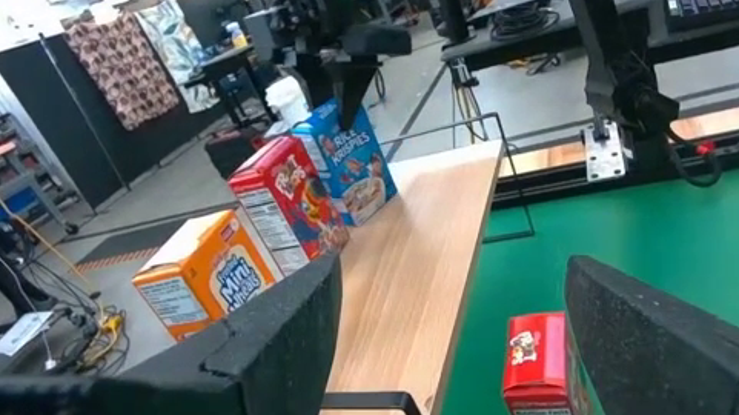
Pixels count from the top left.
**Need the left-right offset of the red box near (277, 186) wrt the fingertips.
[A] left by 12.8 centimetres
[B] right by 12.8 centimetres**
[A]

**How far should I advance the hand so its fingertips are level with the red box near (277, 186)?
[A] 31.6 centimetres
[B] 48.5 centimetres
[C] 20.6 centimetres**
[A]

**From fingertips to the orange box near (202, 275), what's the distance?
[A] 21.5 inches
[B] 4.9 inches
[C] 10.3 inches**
[C]

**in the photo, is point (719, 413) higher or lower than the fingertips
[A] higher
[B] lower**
[B]

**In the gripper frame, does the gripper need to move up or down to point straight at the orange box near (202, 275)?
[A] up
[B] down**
[B]

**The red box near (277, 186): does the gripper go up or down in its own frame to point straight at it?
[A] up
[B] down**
[B]

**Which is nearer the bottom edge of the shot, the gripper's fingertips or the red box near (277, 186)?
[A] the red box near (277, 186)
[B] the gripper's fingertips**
[B]

